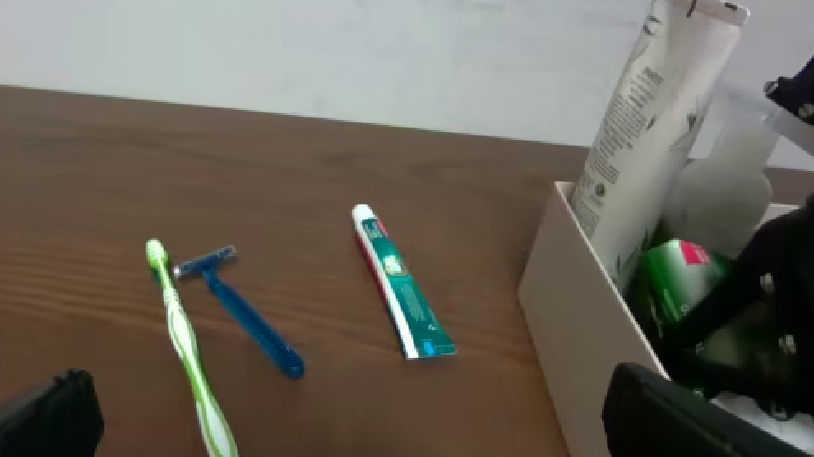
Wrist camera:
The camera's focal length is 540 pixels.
If this photo were flipped top-to-bottom, would the toothpaste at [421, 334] be to the left or right of the white leaf-printed tube? Answer: left
Taking x as the pixel column, increasing rightward, which object would argmax over x return: the white leaf-printed tube or the toothpaste? Answer: the white leaf-printed tube
If you index the photo as a matrix with rows counted from the top, does the white leaf-printed tube sit in an earlier row than the toothpaste? Answer: yes
